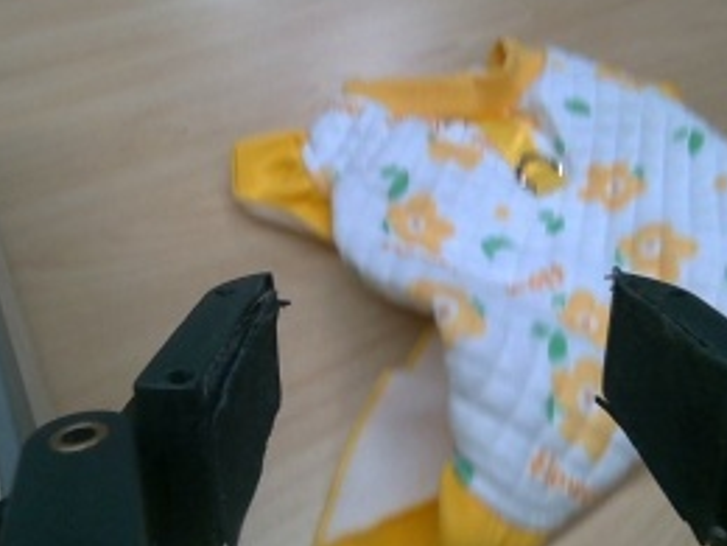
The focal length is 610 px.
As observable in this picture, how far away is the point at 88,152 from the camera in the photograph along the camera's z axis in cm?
29.8

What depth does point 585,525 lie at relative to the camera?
0.649ft

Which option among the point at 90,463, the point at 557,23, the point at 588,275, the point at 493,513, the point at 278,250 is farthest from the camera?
the point at 557,23

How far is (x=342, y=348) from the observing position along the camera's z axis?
23.6 centimetres

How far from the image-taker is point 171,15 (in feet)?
1.247

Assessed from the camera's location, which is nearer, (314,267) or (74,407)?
(74,407)

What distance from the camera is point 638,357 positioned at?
8.8 cm

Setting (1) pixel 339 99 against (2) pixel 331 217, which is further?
(1) pixel 339 99

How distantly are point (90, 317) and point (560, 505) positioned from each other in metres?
0.185

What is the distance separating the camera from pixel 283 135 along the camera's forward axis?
0.306m

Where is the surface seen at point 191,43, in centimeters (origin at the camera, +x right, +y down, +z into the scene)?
(-10.1, -13.5, 36.2)

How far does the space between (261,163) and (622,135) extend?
17.5 centimetres

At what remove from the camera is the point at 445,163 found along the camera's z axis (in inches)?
11.00

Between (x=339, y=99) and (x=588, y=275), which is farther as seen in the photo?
(x=339, y=99)

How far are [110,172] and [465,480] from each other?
21.4cm

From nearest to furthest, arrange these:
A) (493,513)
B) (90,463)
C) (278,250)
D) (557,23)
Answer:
(90,463)
(493,513)
(278,250)
(557,23)

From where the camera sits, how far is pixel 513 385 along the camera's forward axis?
0.203m

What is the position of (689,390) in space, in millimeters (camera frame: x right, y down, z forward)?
(42, 15, 76)

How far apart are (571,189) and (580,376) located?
0.337 feet

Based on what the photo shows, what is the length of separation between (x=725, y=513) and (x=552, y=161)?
23.4 cm

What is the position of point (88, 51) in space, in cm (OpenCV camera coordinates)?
(-15.7, -12.6, 35.1)

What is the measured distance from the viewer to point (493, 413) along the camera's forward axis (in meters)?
0.197

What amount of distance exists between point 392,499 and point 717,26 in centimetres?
40.5
